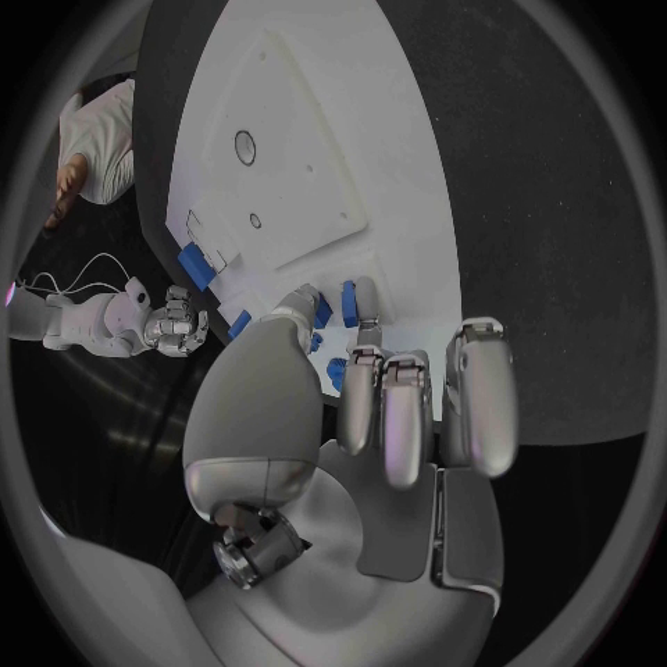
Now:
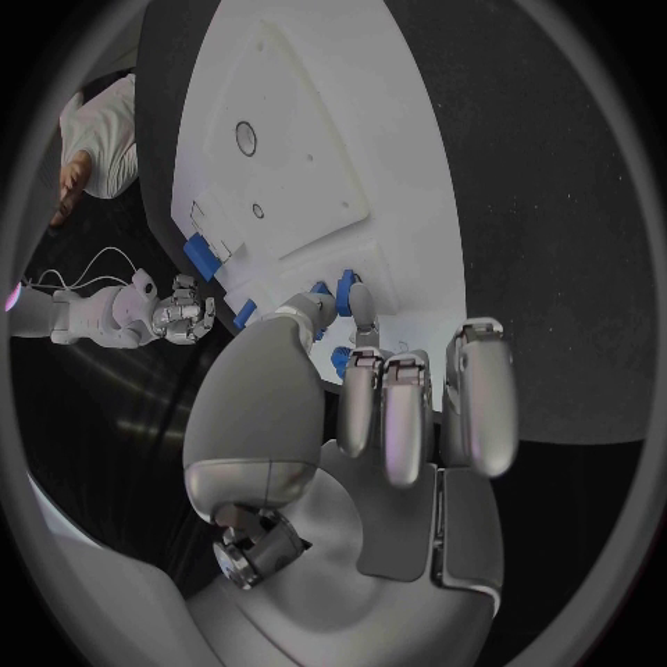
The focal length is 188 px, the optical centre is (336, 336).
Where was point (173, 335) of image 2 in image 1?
[164, 347]
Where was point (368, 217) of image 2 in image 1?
[367, 228]
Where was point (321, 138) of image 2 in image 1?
[321, 149]
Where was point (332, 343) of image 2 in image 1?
[328, 354]
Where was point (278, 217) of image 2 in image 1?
[276, 227]
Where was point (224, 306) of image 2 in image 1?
[218, 317]
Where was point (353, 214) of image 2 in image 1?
[352, 225]
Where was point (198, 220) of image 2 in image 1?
[193, 229]
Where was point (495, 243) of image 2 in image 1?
[489, 252]
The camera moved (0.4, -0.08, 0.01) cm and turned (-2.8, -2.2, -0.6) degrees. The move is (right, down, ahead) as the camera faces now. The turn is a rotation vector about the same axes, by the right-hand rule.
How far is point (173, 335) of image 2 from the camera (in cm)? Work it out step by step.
Match in image 1: (164, 347)
Lens distortion: too large to triangulate
Depth: about 28.4 cm
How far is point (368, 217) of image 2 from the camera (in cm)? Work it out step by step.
Match in image 1: (367, 228)
Lens distortion: too large to triangulate
Depth: about 10.9 cm
